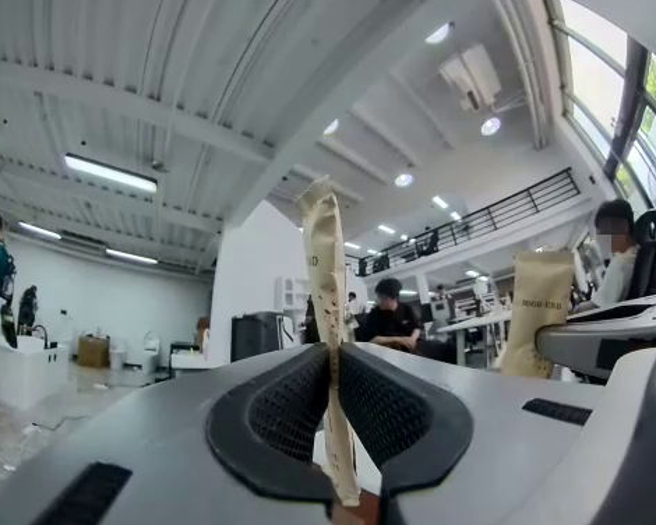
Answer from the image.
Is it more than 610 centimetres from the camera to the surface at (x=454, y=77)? Nope.
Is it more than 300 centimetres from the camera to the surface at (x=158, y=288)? Yep.
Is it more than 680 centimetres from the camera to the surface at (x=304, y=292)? Nope.
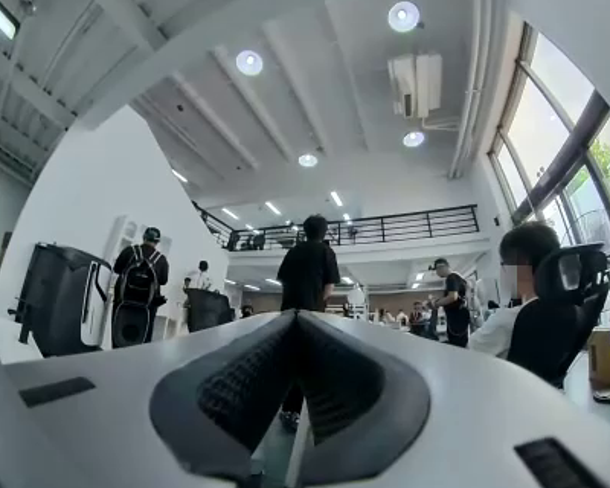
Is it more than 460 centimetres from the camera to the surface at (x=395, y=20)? Nope.
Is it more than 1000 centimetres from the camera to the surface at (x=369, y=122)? Nope.
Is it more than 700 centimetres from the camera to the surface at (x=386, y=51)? Nope.
